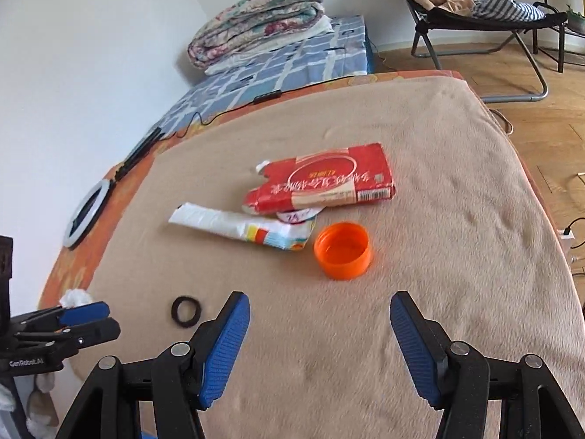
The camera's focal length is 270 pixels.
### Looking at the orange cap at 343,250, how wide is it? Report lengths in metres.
The orange cap at 343,250: about 0.048 metres.

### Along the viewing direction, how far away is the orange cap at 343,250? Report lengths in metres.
Somewhere near 0.235 metres.

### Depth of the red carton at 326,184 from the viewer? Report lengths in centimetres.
Roughly 25.5 centimetres.

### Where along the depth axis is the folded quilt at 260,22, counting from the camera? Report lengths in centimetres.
It's 98.4 centimetres away.

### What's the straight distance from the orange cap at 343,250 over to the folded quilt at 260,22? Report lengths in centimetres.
They're about 126.5 centimetres apart.

